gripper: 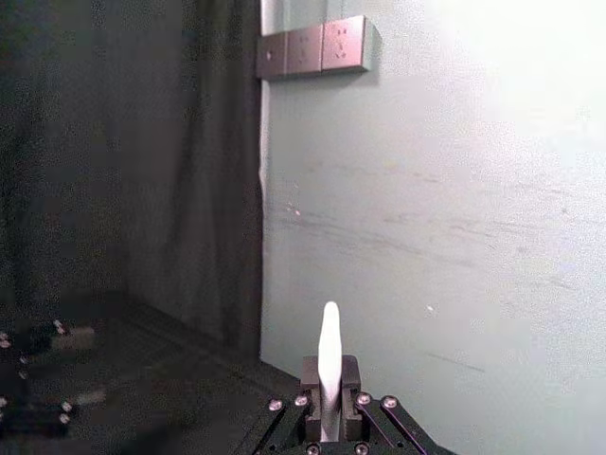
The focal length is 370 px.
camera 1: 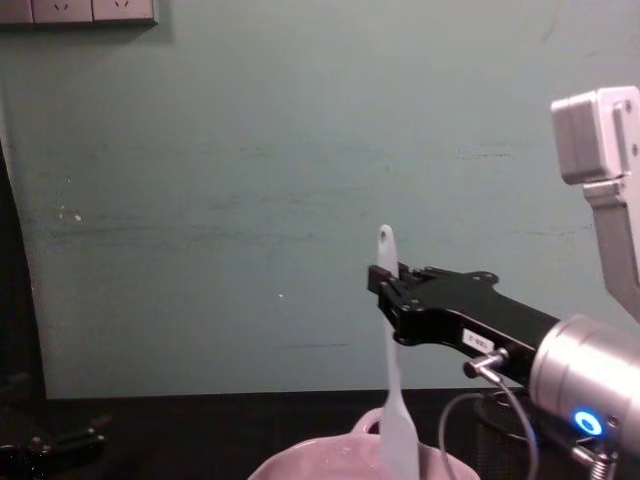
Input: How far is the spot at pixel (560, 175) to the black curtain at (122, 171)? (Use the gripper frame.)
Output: 0.774m.
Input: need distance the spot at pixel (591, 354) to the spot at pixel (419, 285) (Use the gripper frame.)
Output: 0.272m.
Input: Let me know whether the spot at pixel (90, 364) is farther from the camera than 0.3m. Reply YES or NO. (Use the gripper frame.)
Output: YES.
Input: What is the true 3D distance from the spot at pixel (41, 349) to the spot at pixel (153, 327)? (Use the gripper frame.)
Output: 0.311m.
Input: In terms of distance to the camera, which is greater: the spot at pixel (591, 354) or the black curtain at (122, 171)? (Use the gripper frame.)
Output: The black curtain at (122, 171).
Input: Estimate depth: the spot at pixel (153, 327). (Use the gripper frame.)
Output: 0.638m.
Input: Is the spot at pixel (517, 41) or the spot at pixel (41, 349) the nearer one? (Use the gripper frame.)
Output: The spot at pixel (41, 349).
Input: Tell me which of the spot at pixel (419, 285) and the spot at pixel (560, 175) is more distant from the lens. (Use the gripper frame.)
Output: The spot at pixel (419, 285).
